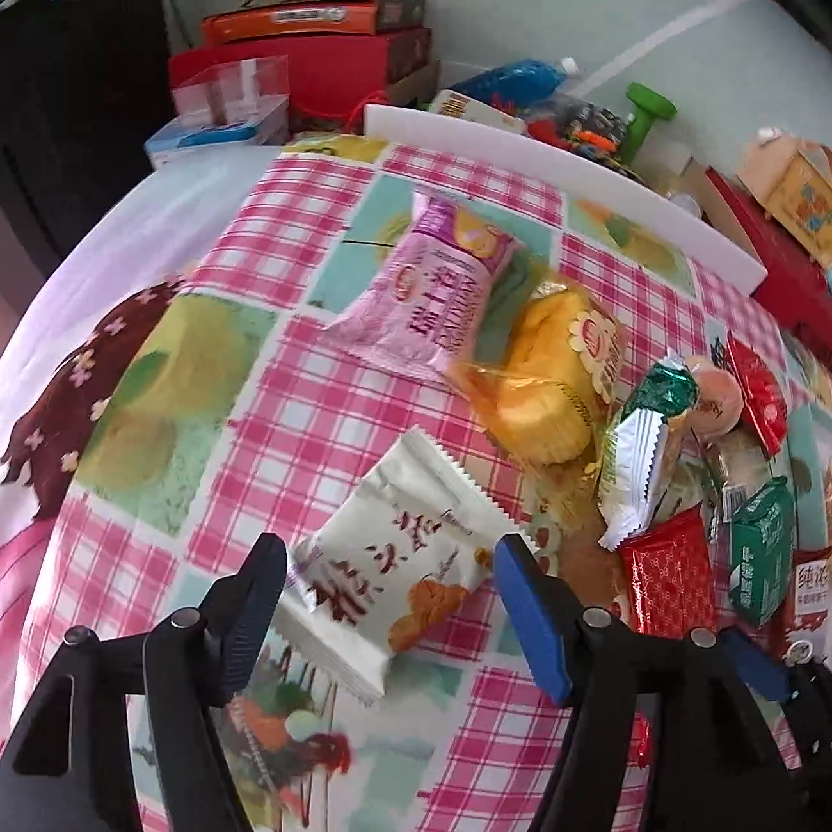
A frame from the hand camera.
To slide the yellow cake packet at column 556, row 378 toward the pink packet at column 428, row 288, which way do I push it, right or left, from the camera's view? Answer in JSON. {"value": "left"}
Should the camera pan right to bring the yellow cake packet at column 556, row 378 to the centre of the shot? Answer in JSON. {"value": "yes"}
